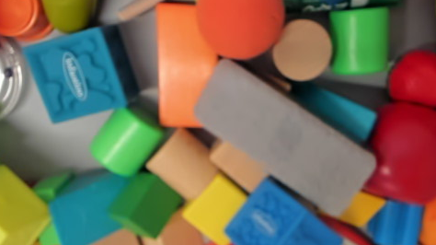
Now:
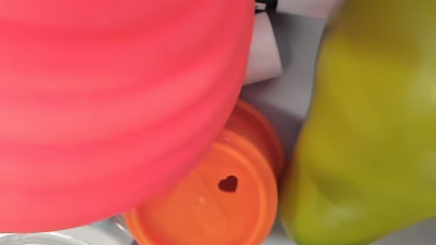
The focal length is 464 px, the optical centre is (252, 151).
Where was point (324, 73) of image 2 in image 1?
out of view
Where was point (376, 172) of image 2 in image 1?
out of view
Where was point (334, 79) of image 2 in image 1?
out of view
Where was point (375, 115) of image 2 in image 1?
out of view
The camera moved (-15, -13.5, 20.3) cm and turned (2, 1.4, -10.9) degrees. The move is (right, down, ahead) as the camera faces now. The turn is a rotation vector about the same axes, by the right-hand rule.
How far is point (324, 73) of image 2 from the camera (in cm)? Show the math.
Match in image 1: out of view, so can't triangulate
Depth: about 10.5 cm
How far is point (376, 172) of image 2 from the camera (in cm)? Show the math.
Match in image 1: out of view, so can't triangulate
Depth: about 10.1 cm
